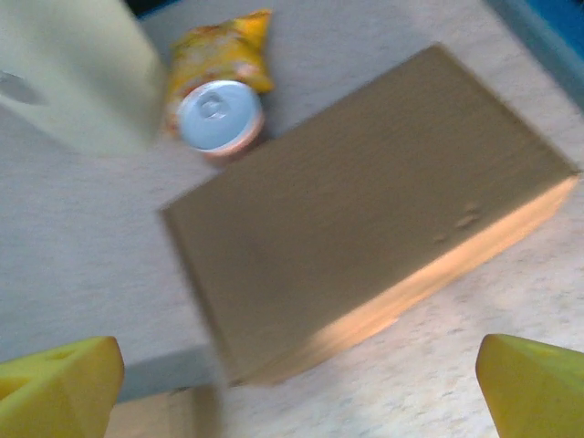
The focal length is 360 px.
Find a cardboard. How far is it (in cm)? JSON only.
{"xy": [361, 210], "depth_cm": 26.0}
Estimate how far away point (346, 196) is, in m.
0.267
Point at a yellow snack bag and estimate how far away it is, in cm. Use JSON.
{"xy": [224, 50], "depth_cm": 37.6}
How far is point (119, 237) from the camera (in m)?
0.371
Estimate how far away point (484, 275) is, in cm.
27.7
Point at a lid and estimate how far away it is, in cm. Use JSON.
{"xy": [220, 113], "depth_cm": 32.0}
